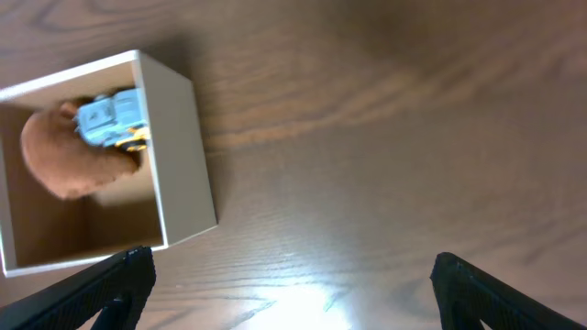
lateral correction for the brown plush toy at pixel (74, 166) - 234 mm to the left
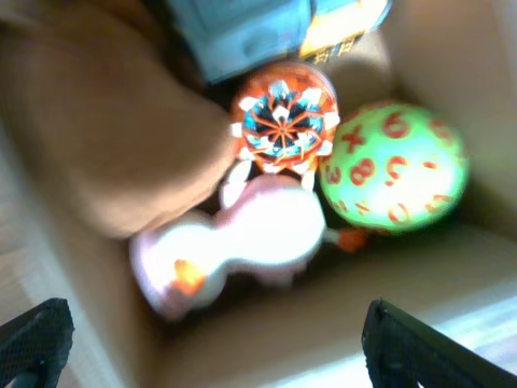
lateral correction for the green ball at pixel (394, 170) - 81 mm to the right
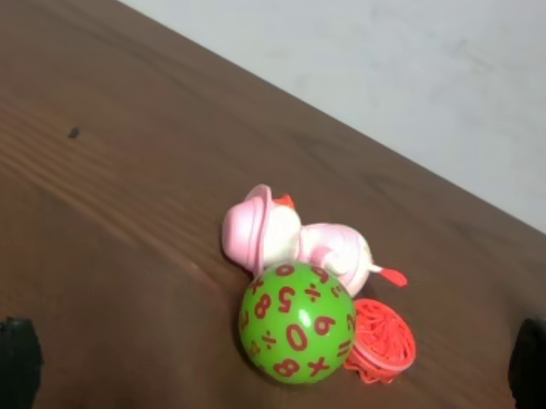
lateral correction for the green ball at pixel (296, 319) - 16 mm to the right
